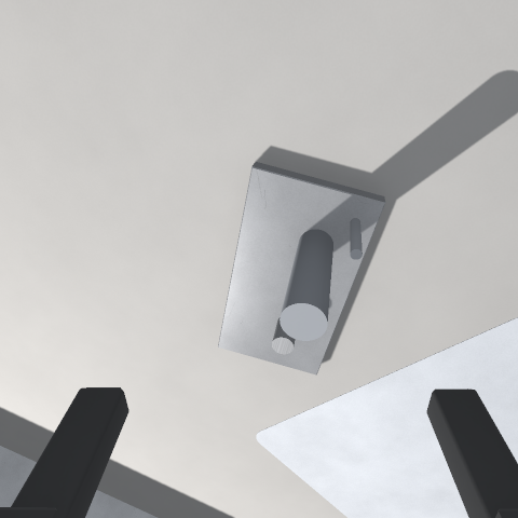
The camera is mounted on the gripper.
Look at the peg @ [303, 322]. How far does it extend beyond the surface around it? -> Roughly 59 millimetres
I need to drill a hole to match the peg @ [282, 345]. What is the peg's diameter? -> Roughly 11 millimetres
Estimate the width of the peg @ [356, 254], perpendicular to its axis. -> Roughly 5 millimetres
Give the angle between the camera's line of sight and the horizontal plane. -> Roughly 58 deg
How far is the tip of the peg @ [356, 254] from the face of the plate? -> Roughly 30 millimetres
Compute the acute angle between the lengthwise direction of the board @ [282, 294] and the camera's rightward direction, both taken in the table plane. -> Roughly 79 deg
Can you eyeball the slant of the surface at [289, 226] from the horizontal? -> Roughly 0 deg
